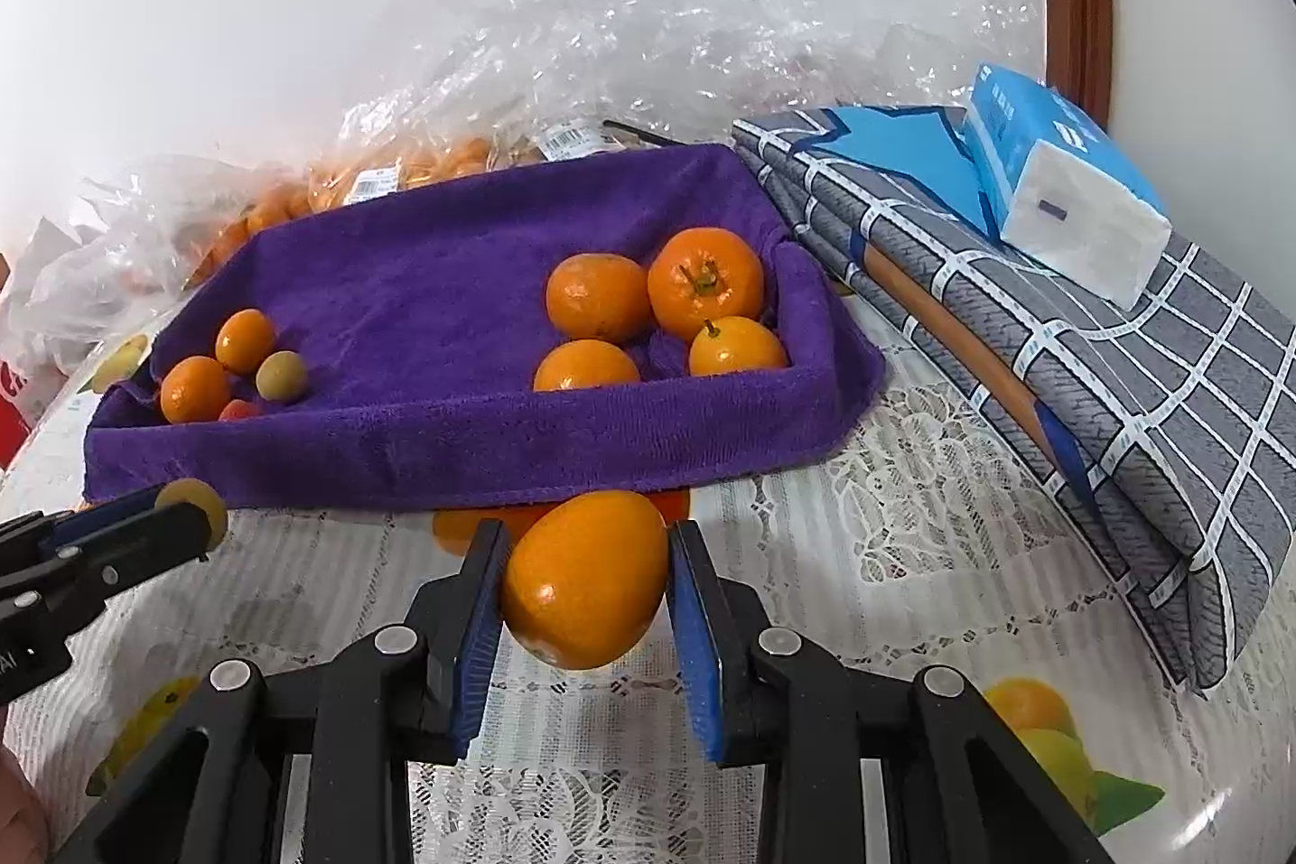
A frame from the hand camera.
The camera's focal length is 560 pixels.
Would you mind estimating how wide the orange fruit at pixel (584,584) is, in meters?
0.032m.
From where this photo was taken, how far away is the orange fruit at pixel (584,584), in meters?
0.097m.
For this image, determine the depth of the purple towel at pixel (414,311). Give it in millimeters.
271mm.
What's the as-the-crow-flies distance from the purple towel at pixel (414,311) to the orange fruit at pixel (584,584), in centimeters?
20.9cm.
